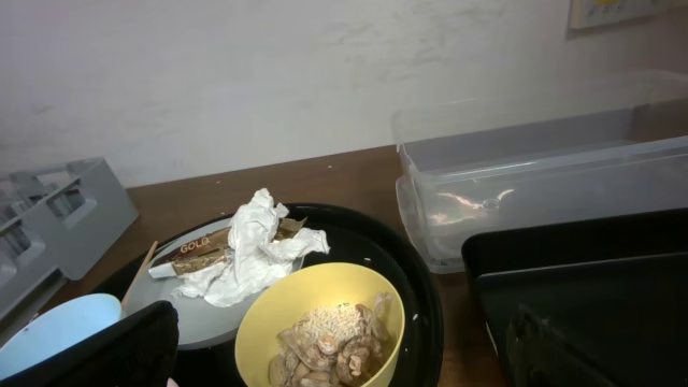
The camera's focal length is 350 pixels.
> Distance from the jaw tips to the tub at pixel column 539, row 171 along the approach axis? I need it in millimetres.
190 millimeters
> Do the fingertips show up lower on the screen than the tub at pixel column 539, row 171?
yes
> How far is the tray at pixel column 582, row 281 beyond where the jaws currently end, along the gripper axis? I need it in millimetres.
163 millimeters
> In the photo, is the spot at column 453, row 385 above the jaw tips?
no
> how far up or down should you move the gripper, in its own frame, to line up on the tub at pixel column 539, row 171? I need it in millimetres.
down 29 millimeters
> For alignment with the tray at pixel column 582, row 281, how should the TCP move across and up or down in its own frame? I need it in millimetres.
right 201 millimeters and down 117 millimeters
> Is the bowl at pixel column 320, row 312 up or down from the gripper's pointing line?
down
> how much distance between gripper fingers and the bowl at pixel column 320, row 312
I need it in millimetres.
207 millimeters
